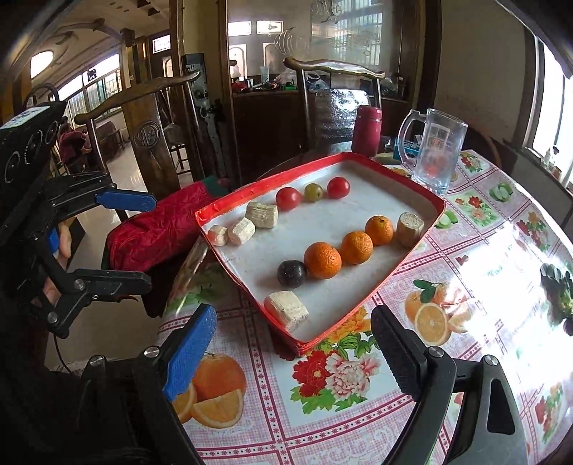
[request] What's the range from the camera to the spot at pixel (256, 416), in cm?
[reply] 12.9 cm
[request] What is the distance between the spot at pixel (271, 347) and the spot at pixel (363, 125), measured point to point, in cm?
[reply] 51.8 cm
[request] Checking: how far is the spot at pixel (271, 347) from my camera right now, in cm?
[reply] 17.1 cm
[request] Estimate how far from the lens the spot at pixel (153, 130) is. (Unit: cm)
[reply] 55.0 cm
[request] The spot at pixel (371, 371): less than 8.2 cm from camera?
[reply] no
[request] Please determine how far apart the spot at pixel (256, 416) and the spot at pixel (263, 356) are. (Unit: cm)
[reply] 5.3 cm
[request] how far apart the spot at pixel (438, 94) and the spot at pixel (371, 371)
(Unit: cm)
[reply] 196.9 cm
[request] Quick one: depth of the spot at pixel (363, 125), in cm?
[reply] 46.3 cm
